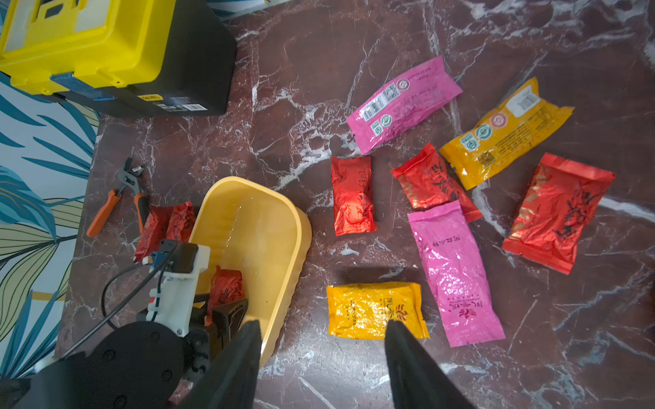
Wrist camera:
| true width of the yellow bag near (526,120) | 5cm |
